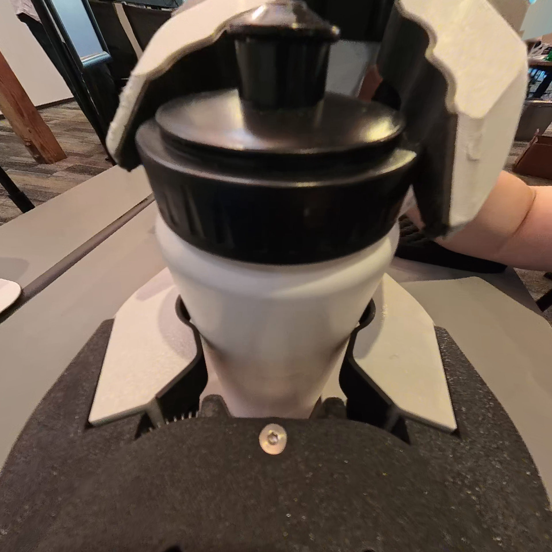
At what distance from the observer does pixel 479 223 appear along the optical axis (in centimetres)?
26.4

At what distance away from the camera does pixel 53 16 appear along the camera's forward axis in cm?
50.4

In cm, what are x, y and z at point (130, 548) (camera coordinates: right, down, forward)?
(-2.3, 4.3, 3.6)

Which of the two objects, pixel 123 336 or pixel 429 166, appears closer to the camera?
pixel 429 166

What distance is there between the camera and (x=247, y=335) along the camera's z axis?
66 mm

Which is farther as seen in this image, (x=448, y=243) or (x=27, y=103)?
(x=27, y=103)

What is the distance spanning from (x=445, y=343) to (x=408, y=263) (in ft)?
0.929

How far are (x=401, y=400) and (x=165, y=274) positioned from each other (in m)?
0.104

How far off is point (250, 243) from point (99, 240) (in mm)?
398

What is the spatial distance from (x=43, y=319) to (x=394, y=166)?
0.348 m

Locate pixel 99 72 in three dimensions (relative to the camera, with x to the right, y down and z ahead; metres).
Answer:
(-1.382, -1.587, 1.809)

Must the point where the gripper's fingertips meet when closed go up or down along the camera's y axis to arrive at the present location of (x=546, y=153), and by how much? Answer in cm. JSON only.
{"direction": "up", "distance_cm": 109.3}

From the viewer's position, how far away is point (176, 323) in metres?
0.083

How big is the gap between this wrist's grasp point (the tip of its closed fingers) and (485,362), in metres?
0.242

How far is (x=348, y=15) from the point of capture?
9.1 centimetres

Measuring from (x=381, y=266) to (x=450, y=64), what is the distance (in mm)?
47

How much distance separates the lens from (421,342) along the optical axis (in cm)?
7.8

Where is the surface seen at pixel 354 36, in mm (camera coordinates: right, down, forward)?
(32, -99, 95)

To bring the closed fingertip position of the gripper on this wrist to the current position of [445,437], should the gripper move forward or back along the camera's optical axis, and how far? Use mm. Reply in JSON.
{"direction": "back", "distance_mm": 90}

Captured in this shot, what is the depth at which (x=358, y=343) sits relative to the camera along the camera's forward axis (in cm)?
7.7

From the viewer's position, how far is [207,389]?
205 millimetres

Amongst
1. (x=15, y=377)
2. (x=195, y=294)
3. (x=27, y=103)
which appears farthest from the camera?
(x=27, y=103)

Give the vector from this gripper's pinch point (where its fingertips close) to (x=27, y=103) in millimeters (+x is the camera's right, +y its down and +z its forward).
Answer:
(-2087, -1439, 1803)

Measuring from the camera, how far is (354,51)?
0.097 meters

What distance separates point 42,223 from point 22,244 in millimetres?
52

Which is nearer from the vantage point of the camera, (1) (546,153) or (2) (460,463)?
(2) (460,463)

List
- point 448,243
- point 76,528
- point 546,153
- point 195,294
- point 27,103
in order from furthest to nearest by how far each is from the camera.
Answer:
point 546,153 → point 27,103 → point 448,243 → point 195,294 → point 76,528
